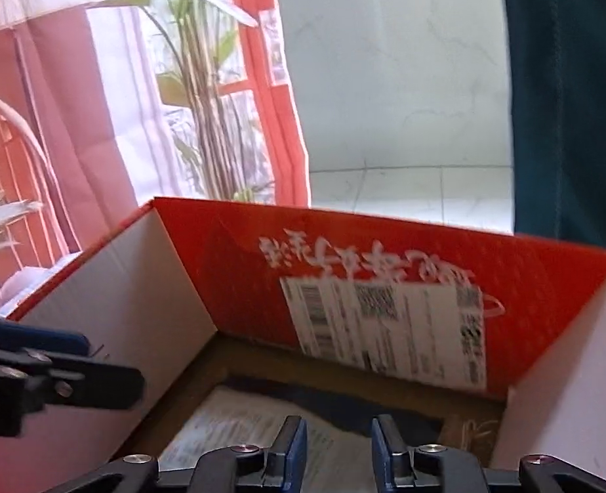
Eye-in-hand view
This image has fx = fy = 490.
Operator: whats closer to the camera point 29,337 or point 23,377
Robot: point 23,377
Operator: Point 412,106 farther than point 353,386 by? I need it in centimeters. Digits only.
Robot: 151.4
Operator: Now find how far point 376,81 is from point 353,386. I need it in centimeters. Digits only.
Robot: 169.3
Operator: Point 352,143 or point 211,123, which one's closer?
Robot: point 211,123
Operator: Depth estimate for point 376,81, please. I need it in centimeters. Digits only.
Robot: 181.7
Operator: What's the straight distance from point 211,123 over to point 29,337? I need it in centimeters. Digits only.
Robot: 64.3
